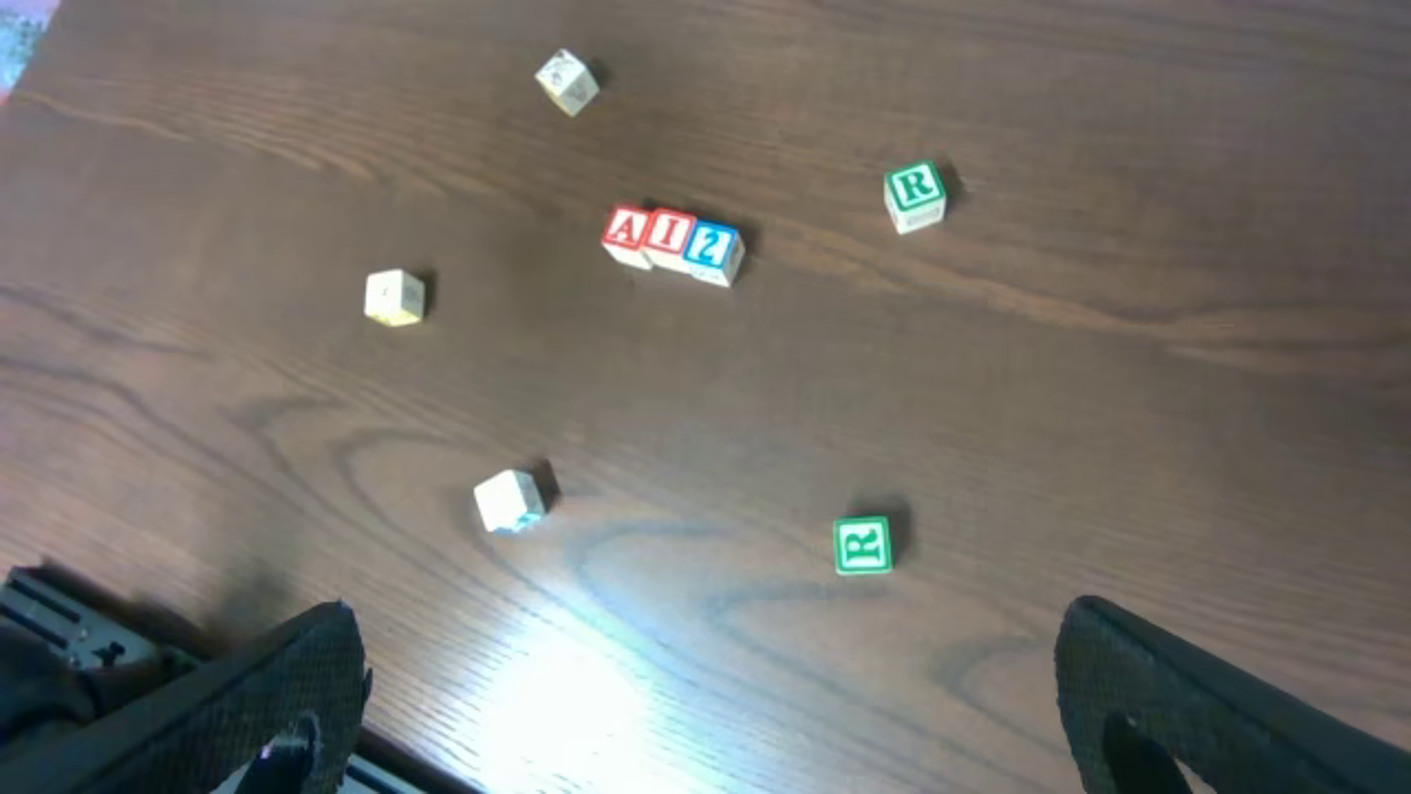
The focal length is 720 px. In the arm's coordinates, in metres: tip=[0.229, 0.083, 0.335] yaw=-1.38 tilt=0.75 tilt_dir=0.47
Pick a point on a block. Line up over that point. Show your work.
Block: at (913, 188)
Spot straight below the gripper: (851, 613)
Offset right in the image ≈ 0.054 m
Offset up in the image ≈ 0.251 m
Image right, in the arm's axes = (cos(yaw), sin(yaw)) = (cos(-1.38), sin(-1.38)) = (0.190, -0.982)
Image up, in the arm's axes = (-sin(yaw), cos(yaw)) = (0.982, 0.190)
Move = offset right × image right + offset up × image up = 0.054 × (0.190, -0.982) + 0.251 × (0.982, 0.190) = (0.257, -0.005) m
New position = tip + move = (0.229, 0.083) + (0.257, -0.005) = (0.486, 0.078) m
Length of the move = √(0.257² + (-0.005)²) = 0.257 m
Lined up before moving (within 0.02 m)? 0.257 ≥ 0.02, so no
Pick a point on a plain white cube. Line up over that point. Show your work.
Plain white cube: at (508, 495)
Spot straight below the gripper: (851, 613)
Offset right in the image ≈ -0.211 m
Offset up in the image ≈ 0.071 m
Image right, in the arm's axes = (cos(yaw), sin(yaw)) = (cos(-1.38), sin(-1.38)) = (0.190, -0.982)
Image up, in the arm's axes = (-sin(yaw), cos(yaw)) = (0.982, 0.190)
Move = offset right × image right + offset up × image up = -0.211 × (0.190, -0.982) + 0.071 × (0.982, 0.190) = (0.030, 0.221) m
New position = tip + move = (0.229, 0.083) + (0.030, 0.221) = (0.259, 0.304) m
Length of the move = √(0.030² + 0.221²) = 0.223 m
Lined up before moving (within 0.02 m)? 0.223 ≥ 0.02, so no
